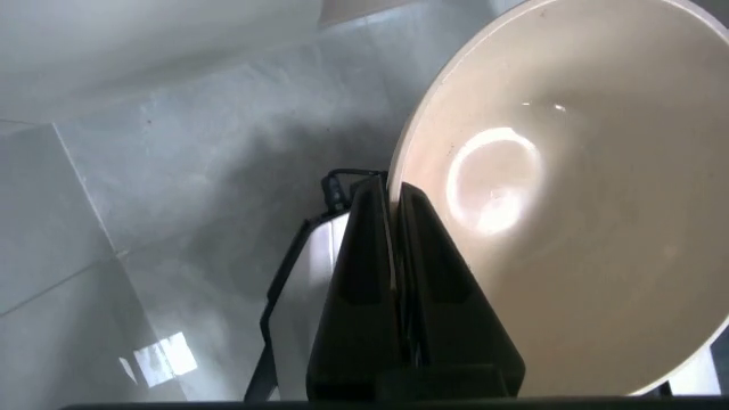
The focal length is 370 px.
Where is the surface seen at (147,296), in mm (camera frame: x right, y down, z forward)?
(-395, 159, 663)

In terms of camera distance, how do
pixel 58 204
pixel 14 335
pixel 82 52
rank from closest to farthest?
pixel 82 52
pixel 14 335
pixel 58 204

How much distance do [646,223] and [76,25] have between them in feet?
1.21

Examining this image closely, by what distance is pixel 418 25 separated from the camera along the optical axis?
68.3cm

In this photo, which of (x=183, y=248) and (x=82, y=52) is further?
(x=183, y=248)

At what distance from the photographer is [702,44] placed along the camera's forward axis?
0.12 metres

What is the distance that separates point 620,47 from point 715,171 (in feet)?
0.20

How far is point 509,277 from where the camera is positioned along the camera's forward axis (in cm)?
16.7

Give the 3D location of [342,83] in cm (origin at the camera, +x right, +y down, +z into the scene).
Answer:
(-4.1, -23.1, 67.5)

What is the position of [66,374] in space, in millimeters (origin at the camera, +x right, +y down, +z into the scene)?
(-362, 200, 440)

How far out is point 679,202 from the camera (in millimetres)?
147

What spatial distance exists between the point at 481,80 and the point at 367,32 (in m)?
0.60

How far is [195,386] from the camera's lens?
28.53 inches

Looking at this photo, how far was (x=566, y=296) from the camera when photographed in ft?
0.53

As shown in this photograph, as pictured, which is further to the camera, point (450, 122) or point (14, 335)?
point (14, 335)

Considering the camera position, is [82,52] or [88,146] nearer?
[82,52]

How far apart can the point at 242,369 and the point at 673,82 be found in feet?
2.65

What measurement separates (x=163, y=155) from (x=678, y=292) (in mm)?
691

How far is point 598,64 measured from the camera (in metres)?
0.14

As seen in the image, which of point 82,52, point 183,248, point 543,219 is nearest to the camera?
point 543,219

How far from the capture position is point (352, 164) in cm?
70.6

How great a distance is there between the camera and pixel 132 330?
60.7 centimetres

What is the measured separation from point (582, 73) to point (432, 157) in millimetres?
66
